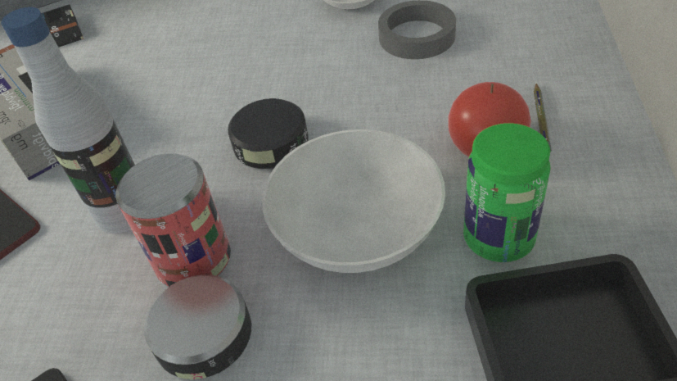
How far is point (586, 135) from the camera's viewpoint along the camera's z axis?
665mm

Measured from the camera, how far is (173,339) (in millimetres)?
506

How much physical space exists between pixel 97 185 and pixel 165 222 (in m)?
0.120

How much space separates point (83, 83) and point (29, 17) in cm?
7.0

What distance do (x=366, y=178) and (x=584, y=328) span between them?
0.247 meters

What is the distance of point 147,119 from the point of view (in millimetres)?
759

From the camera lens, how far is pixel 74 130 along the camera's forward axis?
53.9 cm

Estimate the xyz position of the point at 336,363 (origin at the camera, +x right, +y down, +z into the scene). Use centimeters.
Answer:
(-0.2, 14.2, 51.6)

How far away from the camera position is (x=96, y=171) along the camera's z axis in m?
0.575

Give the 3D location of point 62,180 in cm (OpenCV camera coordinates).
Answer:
(-30.7, -1.1, 70.0)

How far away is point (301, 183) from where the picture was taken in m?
0.624

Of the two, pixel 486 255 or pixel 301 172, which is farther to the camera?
pixel 301 172

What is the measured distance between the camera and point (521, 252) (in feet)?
1.814

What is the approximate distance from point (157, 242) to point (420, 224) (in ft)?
0.768

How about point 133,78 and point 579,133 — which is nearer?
point 579,133

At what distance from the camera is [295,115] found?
2.234 ft

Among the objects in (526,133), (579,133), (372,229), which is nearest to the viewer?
(526,133)
